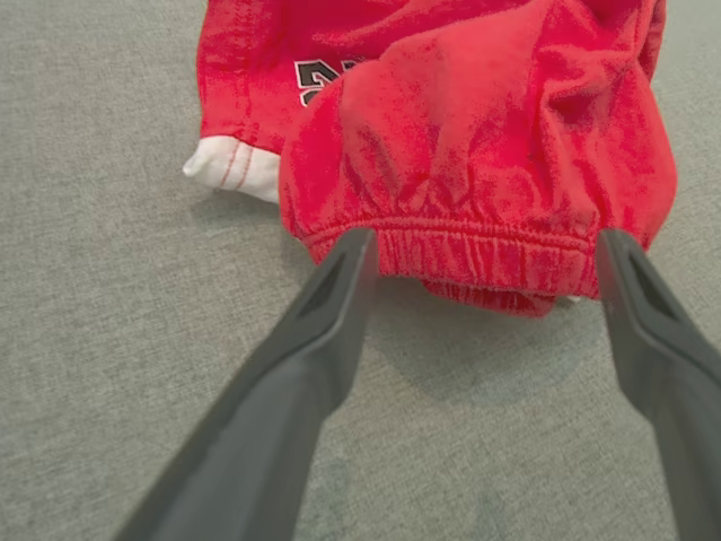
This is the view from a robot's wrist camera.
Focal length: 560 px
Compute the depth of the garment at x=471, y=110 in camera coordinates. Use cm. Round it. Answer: 15 cm
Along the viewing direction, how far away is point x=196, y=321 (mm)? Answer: 194 mm
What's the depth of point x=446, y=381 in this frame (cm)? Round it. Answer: 19 cm
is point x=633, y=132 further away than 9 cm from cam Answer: yes
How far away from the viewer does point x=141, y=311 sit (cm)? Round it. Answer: 19 cm
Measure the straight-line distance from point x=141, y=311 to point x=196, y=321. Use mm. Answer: 17 mm
